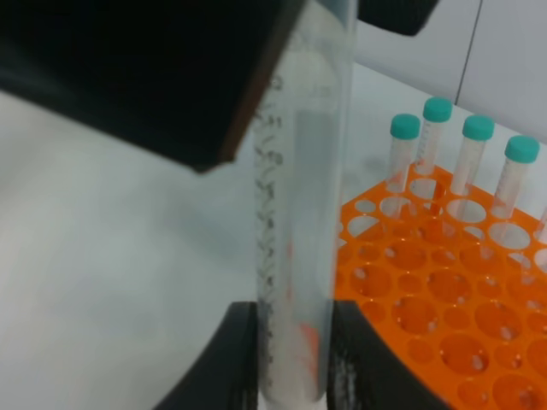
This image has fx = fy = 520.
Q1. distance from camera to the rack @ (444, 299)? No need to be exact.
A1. 36 cm

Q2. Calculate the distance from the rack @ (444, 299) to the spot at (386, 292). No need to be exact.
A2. 4 cm

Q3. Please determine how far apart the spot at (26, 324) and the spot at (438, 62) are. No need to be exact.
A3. 53 cm

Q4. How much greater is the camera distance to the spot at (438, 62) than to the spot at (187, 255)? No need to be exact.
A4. 19 cm

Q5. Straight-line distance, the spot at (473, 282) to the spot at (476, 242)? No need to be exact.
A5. 4 cm

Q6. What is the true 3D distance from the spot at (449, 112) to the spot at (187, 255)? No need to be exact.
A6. 24 cm

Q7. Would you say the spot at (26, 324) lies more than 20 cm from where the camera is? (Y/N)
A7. Y

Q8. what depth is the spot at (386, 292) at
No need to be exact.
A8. 36 cm

